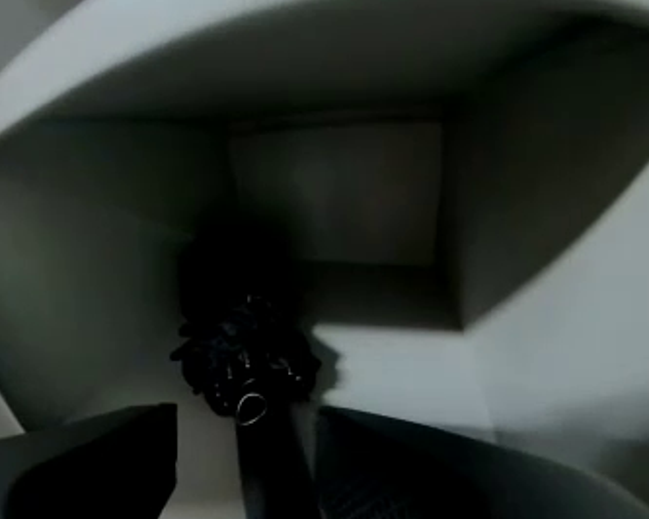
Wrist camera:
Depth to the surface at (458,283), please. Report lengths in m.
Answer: Its depth is about 0.290 m.
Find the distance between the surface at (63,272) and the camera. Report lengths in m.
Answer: Roughly 0.141 m.
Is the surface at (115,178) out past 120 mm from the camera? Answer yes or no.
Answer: yes
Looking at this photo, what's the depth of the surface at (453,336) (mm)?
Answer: 273 mm, roughly.
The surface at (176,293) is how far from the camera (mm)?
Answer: 262 mm from the camera.
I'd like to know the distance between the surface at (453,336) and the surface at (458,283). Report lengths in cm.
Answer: About 5.2 cm, straight-line.
